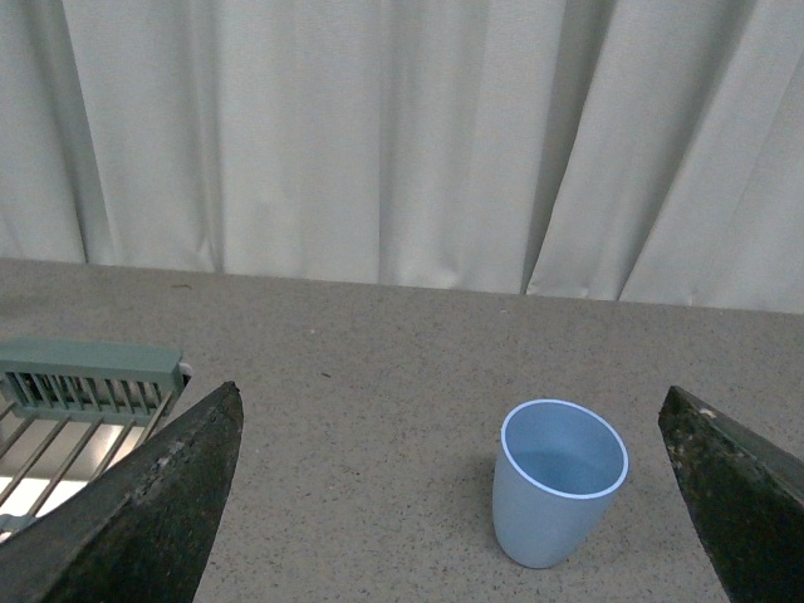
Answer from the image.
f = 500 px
- the blue cup sideways distance from gripper: 11 cm right
- TCP advance needed to reach the blue cup: 18 cm
- Hand cam up/down from the gripper's centerline for the blue cup: down
